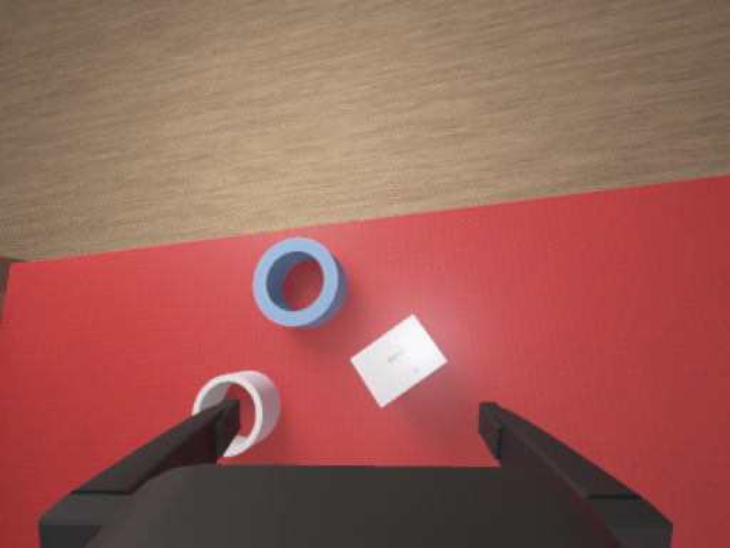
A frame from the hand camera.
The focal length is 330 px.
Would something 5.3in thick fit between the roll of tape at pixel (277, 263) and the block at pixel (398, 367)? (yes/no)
No

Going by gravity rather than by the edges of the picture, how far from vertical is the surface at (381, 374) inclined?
90 degrees

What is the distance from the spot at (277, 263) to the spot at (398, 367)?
8.0in

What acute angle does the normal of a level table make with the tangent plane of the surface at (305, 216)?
90 degrees

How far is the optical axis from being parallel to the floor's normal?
15 degrees

